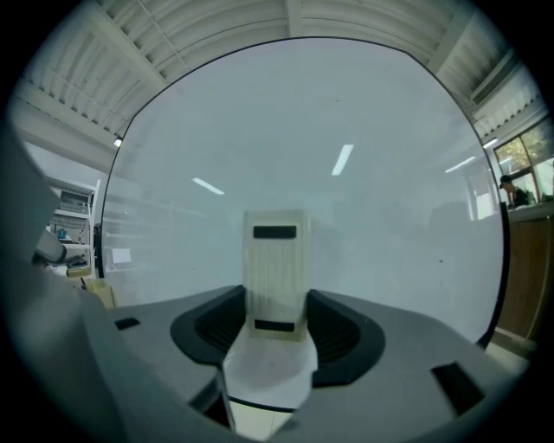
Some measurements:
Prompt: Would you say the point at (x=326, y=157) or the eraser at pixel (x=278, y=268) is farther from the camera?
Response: The point at (x=326, y=157), it's more distant.

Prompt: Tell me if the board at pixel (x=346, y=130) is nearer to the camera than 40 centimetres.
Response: Yes.

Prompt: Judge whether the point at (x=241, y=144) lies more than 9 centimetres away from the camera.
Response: Yes.

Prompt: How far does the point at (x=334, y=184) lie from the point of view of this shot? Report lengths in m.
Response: Depth: 0.159 metres.

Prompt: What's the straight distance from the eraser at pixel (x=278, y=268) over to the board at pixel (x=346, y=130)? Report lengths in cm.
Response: Approximately 21.8 centimetres.

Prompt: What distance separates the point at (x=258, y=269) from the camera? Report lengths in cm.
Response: It's roughly 9.8 centimetres from the lens.

